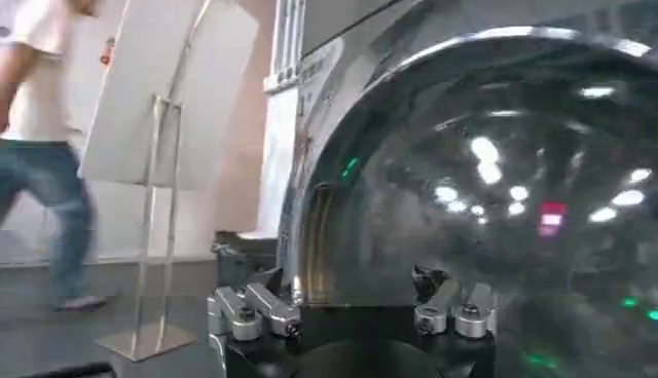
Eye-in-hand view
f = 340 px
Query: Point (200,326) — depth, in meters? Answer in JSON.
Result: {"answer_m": 1.66}
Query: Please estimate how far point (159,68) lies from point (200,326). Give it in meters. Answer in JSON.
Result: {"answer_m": 1.21}
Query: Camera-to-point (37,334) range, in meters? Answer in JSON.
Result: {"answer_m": 1.45}
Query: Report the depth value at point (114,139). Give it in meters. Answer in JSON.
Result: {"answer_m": 1.32}
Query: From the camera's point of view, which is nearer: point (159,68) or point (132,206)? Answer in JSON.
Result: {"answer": "point (159,68)"}
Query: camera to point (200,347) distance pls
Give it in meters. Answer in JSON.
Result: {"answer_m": 1.43}
